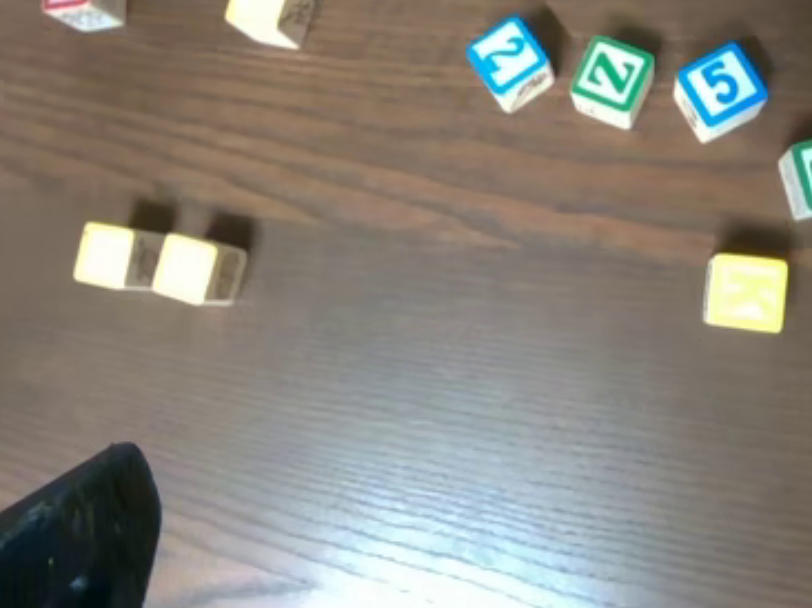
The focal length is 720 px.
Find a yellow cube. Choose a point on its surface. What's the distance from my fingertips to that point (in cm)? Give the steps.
Where the fingertips would meet: at (493, 482), depth ≈ 9.5 cm
Yellow cube: at (746, 298), depth ≈ 30.5 cm
Ahead = object depth - fingertip depth = 30.5 - 9.5 = 21.0 cm
Right of the fingertips ≈ 10.7 cm
Down from the fingertips ≈ -0.1 cm
Distance = √(ahead² + right² + down²) = √(21.0² + 10.7² + (-0.1)²) = 23.6 cm
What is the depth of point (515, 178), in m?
0.36
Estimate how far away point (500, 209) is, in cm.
36.1
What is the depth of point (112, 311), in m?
0.40
